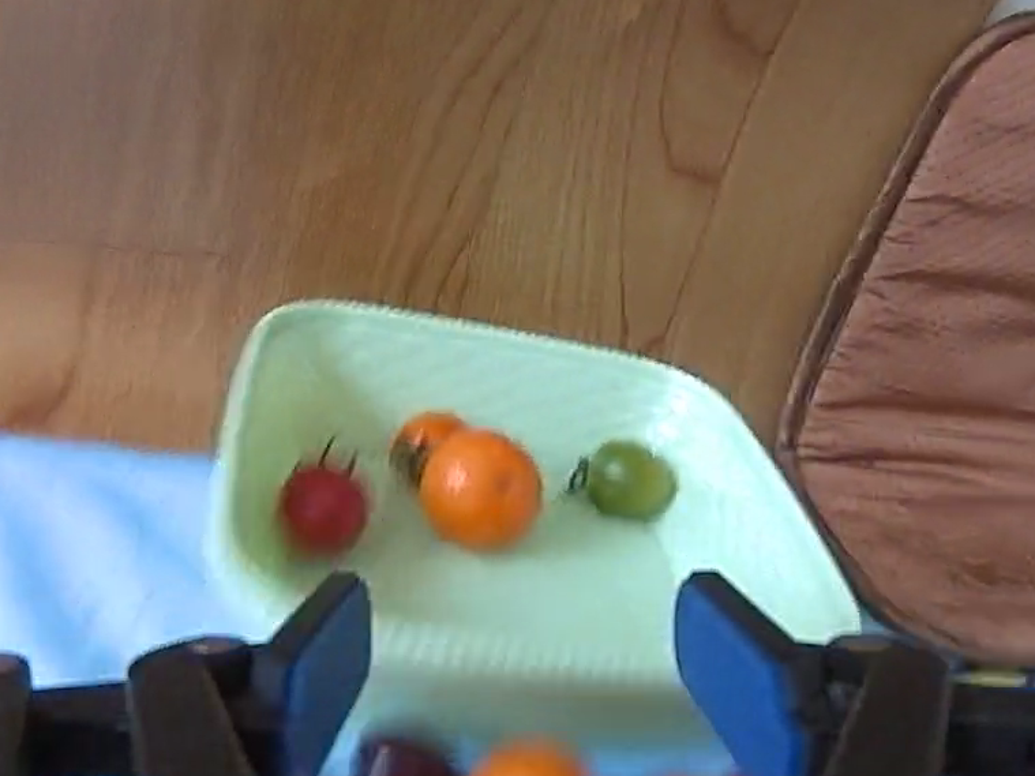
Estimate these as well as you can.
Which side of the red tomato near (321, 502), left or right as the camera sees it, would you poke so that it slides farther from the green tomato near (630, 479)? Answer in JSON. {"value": "right"}
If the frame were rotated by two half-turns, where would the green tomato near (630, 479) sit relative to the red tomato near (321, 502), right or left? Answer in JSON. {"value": "right"}
